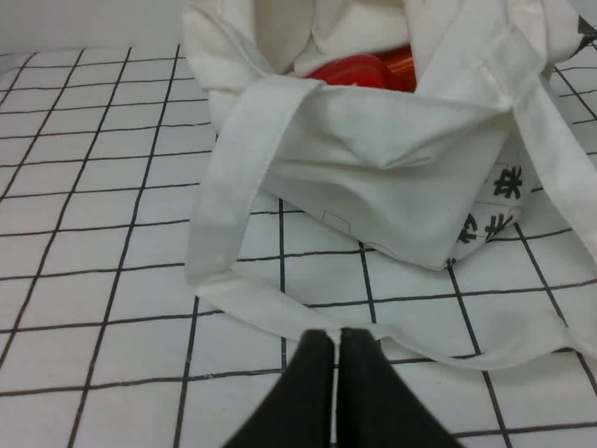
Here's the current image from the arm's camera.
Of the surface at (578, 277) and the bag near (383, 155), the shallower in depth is the bag near (383, 155).
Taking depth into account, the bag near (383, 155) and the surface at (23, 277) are 21.6 centimeters apart.
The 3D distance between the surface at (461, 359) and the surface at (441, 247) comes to 5.8 centimeters.
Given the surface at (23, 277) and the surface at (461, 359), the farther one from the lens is the surface at (23, 277).
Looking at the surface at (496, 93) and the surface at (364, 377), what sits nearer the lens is the surface at (364, 377).
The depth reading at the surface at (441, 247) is 28.8 centimeters.
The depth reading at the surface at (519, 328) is 27.9 centimeters.
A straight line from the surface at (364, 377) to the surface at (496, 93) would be 18.9 centimeters long.
